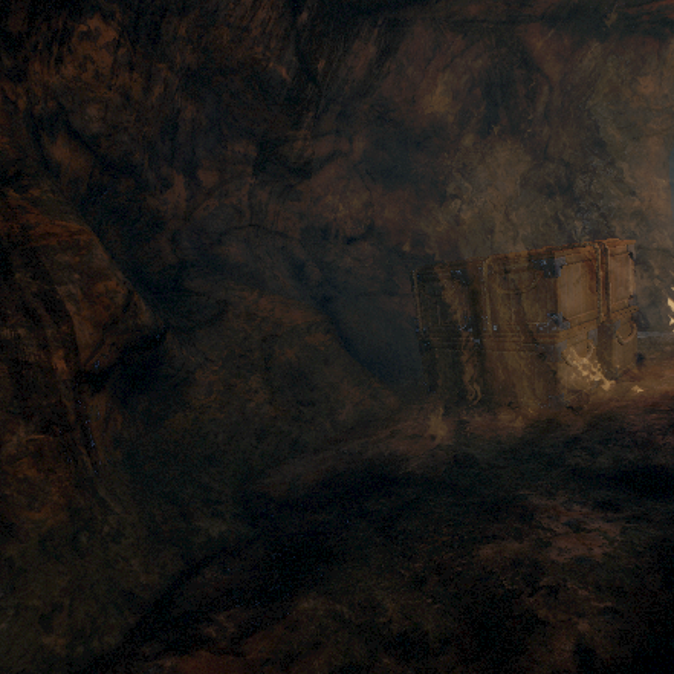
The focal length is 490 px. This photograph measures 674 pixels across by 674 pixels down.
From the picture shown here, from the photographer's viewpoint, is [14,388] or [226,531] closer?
[14,388]

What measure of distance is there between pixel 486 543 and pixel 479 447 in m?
1.80

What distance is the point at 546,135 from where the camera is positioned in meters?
9.50

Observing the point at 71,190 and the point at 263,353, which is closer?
the point at 71,190

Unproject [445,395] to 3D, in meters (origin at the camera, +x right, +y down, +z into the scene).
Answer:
(1.49, 0.80, 6.53)

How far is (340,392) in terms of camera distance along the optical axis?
5949mm

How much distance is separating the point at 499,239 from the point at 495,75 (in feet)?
9.81

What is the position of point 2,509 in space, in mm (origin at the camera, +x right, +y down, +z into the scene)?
(-1838, 962, 2726)

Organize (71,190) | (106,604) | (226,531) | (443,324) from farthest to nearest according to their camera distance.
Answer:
1. (443,324)
2. (71,190)
3. (226,531)
4. (106,604)

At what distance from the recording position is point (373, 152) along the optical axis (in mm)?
9027

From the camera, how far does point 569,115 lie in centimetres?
938

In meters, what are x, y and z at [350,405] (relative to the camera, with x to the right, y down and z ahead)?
(0.18, 0.84, 5.83)

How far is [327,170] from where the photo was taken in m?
8.21

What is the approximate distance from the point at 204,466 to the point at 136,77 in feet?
12.1

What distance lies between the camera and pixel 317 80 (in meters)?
6.69

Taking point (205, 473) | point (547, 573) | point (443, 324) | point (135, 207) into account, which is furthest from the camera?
point (443, 324)

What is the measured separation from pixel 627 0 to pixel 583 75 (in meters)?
2.08

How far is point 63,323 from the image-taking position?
11.2 ft

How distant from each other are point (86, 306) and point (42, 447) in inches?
41.5

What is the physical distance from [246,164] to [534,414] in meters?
5.02

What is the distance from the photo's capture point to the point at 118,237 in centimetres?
597

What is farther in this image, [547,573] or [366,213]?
[366,213]

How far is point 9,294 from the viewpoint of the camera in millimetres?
3294
